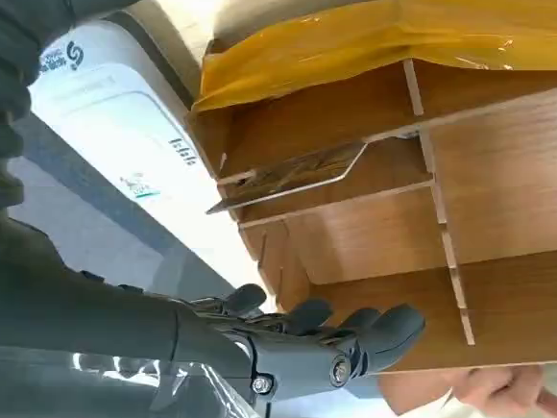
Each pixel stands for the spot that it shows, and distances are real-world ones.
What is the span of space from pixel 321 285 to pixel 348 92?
5.44 inches

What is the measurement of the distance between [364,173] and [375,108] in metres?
0.030

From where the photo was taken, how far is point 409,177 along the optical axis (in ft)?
0.597

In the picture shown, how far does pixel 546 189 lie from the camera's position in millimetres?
215

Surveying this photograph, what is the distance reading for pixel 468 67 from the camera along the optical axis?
0.154 m

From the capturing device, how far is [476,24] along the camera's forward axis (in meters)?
0.150

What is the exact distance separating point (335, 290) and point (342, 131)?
13.0 cm

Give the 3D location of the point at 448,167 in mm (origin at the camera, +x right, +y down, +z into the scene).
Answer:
(92, -22, 221)

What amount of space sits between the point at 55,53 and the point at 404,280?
235 millimetres

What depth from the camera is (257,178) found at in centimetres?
19.2

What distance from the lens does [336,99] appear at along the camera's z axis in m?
0.201

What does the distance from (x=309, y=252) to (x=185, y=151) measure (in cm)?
10.2

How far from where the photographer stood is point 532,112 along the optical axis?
197 millimetres

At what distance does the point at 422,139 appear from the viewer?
17.3 cm

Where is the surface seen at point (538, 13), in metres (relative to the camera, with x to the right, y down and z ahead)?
(0.096, -0.072, 0.149)

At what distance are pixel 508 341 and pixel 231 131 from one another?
187mm

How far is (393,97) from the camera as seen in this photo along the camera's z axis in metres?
0.183

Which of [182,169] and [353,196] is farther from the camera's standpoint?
[182,169]

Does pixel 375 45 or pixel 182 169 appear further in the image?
pixel 182 169

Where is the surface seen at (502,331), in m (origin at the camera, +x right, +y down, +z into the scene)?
(0.123, 0.067, 0.218)

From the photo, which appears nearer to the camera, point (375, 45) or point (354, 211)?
point (375, 45)
